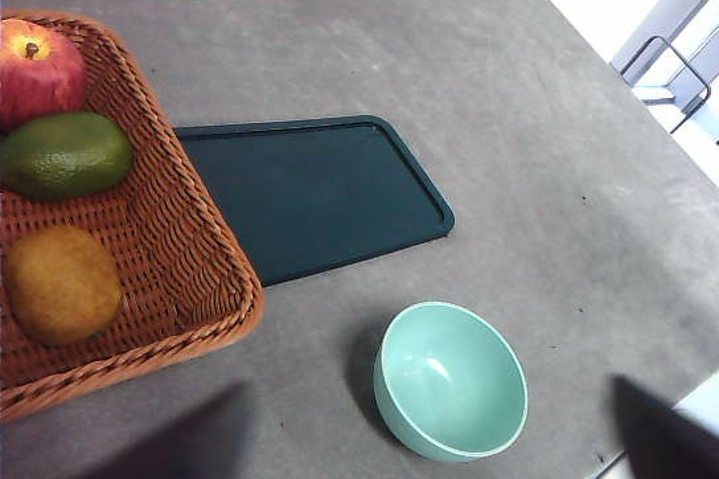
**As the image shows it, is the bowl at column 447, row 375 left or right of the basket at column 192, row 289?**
right

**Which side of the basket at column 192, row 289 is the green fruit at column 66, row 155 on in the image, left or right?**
left

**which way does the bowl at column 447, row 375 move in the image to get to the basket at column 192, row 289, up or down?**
up

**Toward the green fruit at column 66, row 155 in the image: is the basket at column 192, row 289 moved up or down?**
up

